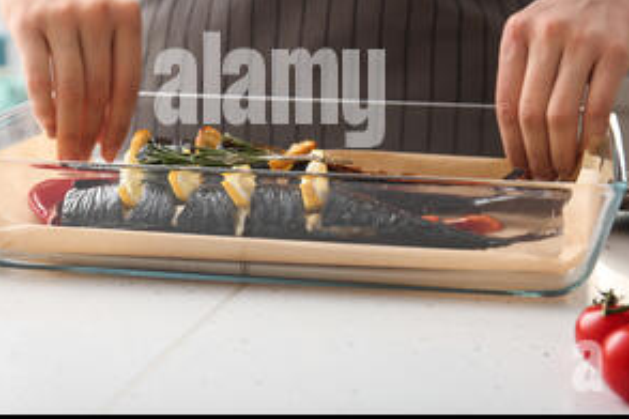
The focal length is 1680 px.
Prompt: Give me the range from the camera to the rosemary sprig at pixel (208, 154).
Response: ~94.6 centimeters

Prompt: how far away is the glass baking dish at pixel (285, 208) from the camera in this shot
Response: ~87.8 centimeters

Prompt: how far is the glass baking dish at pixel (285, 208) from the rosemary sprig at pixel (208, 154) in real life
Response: ~8.5 centimeters

